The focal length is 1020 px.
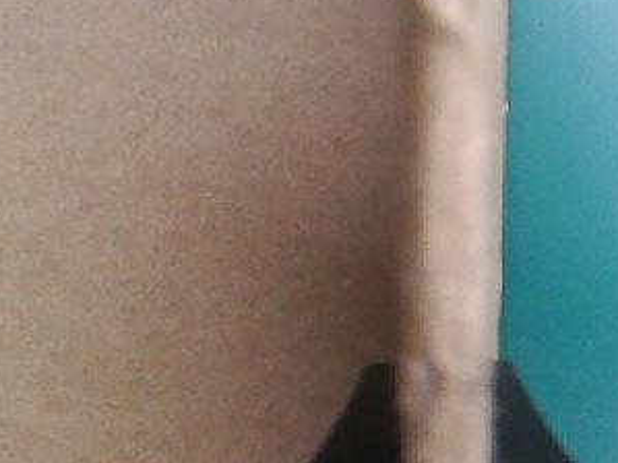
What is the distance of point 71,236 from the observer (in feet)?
0.509

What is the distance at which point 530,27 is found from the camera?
0.502 feet

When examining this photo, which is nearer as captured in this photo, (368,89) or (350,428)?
(350,428)

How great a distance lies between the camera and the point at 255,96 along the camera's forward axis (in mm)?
145

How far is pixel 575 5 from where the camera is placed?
15.1 cm

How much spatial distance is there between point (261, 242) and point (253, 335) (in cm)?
1.4

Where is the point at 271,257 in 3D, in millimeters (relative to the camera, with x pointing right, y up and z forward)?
(-5, -4, 150)

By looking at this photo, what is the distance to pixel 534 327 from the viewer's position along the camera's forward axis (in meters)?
0.162

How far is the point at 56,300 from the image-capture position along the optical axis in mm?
158

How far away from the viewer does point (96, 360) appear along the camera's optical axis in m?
0.159

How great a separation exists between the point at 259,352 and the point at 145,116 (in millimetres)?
38

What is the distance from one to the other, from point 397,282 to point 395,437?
50 millimetres

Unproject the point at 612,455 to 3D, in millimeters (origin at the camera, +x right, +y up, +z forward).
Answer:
(49, -36, 163)

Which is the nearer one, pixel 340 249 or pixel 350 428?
pixel 350 428

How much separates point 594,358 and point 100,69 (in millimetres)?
87

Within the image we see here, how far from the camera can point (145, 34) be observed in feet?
0.479

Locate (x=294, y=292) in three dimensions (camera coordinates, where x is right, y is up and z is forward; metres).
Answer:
(-0.002, -0.009, 0.151)

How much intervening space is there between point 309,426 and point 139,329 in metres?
0.029

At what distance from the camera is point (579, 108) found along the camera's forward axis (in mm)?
154

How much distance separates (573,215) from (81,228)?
7.4cm
